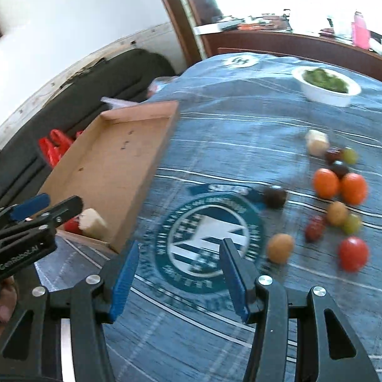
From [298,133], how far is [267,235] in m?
0.180

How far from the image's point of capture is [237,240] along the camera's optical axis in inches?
7.33

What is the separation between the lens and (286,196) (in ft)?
0.655

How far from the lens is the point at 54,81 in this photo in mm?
897

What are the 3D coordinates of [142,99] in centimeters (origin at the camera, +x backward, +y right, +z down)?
(-109.4, -29.5, -58.3)

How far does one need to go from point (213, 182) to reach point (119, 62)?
1196 millimetres

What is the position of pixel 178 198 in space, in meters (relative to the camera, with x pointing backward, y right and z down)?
(-0.242, -0.016, 0.010)

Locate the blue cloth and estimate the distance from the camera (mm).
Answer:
(243, 130), 295 mm

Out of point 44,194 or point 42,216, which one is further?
point 44,194

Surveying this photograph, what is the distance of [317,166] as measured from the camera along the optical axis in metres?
0.213

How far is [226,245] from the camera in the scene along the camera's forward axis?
0.109 meters

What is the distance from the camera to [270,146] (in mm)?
257

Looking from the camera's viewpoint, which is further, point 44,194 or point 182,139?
point 182,139

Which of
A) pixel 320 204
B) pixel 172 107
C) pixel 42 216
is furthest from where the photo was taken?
pixel 172 107

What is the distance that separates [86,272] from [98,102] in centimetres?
109.6

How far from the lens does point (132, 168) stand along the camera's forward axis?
11.65 inches

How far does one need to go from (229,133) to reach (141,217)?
0.187 m

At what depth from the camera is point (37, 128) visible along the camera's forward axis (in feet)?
2.695
